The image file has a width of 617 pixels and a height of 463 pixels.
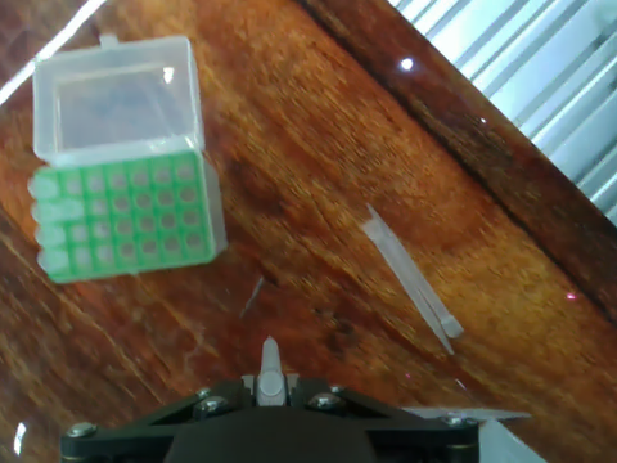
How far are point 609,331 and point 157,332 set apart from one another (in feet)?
1.428

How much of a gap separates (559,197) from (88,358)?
18.99 inches

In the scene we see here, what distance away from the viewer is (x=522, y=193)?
1.872 feet

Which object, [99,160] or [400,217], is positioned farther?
[400,217]

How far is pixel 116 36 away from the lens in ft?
1.836

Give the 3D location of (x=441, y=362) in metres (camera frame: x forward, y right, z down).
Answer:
(0.570, 0.128, 0.126)

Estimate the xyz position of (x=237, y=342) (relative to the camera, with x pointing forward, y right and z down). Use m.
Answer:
(0.565, -0.070, 0.109)

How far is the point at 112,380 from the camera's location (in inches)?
22.13

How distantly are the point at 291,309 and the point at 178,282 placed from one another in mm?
114

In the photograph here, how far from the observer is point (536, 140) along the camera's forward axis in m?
0.572

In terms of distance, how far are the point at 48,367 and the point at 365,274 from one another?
0.323m

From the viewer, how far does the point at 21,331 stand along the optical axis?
55.9 centimetres

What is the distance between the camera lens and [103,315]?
56.1cm

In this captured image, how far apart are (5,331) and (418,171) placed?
0.432m

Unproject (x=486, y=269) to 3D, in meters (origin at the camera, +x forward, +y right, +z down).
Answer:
(0.570, 0.171, 0.036)

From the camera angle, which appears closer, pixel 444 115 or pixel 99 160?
pixel 99 160

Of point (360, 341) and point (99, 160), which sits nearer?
point (99, 160)

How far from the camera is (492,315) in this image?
1.872 ft

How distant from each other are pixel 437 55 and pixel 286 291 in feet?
0.889

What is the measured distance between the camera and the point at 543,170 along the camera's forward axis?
571mm

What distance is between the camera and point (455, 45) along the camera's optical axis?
1.868 ft
